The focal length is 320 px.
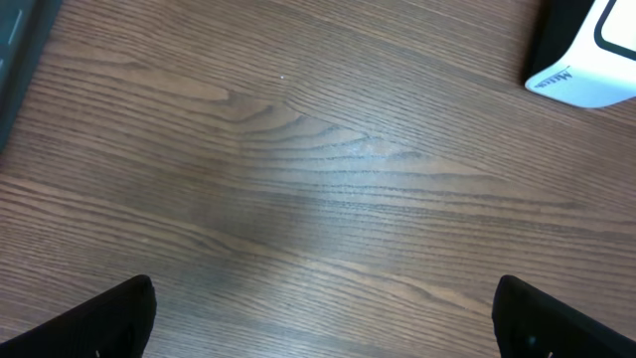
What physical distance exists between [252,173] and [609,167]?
375mm

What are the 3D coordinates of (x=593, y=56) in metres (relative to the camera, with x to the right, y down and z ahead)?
(0.226, -0.102, 0.263)

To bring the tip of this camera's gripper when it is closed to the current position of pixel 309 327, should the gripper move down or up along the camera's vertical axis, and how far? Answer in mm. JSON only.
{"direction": "down", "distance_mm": 105}

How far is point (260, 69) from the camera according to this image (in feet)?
0.959

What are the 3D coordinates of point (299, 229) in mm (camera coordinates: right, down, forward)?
(-18, 45, 299)

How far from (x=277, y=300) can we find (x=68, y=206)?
199mm

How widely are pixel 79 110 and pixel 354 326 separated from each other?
0.313 m

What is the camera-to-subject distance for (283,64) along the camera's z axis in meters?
0.295

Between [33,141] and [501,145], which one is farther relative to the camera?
[501,145]

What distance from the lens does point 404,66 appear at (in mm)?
310

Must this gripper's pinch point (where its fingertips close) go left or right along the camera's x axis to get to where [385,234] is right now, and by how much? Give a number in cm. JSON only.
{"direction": "right", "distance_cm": 6.4}

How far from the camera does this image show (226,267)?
0.291 metres

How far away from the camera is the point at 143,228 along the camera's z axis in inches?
11.06

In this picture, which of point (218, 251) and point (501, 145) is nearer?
point (218, 251)

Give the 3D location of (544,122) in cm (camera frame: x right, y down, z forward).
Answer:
(23.3, -5.9, 33.1)

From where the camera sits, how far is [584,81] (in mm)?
282

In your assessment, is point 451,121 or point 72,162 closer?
point 72,162

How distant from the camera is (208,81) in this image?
0.939 ft

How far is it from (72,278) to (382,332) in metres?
0.283

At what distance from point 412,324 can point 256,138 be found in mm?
234

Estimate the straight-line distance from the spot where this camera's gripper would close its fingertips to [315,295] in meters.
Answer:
0.220

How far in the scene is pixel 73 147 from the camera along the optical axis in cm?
27.2

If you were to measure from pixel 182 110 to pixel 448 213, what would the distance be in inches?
10.56

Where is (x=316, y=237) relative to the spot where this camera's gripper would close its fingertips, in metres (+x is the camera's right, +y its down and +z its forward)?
(-0.001, 0.019, 0.206)

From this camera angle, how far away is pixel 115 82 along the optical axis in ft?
0.906
